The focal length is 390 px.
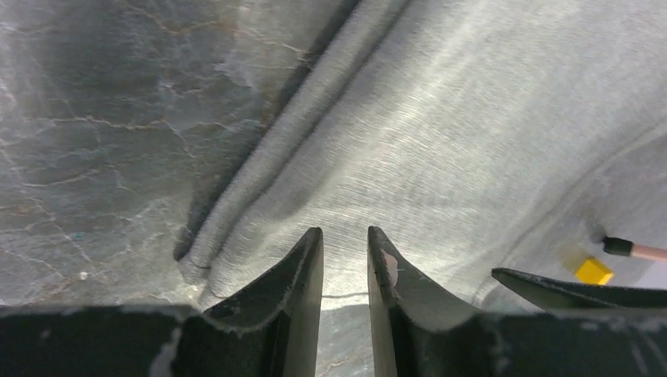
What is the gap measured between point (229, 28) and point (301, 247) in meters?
0.068

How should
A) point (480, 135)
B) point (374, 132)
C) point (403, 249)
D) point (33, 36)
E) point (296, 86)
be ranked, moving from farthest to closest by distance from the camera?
point (403, 249), point (480, 135), point (374, 132), point (296, 86), point (33, 36)

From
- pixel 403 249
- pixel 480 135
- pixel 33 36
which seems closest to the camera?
pixel 33 36

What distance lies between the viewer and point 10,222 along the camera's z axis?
117 millimetres

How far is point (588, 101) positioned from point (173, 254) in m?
0.247

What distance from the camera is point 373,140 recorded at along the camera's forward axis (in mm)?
164

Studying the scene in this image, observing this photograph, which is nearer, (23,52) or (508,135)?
(23,52)

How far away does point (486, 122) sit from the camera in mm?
197

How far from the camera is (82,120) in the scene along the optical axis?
109 mm

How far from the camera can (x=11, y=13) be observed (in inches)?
3.53

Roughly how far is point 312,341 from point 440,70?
11.6cm

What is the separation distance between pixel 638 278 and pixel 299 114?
2.563ft

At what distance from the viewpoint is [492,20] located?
0.158 metres

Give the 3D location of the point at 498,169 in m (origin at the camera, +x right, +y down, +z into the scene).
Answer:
(0.098, -0.011, 0.225)

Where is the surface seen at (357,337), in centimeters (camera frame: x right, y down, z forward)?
(1.7, 10.4, 26.8)

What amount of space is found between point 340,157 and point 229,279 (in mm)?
72

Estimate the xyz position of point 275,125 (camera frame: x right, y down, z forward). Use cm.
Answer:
(-2.0, -2.3, 13.9)

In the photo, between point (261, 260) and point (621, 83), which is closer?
point (261, 260)

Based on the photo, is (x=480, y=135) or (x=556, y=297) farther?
(x=556, y=297)

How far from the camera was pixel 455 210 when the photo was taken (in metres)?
0.227

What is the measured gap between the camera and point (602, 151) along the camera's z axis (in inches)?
11.00

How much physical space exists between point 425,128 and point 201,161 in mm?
100

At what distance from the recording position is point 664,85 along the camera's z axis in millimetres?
265
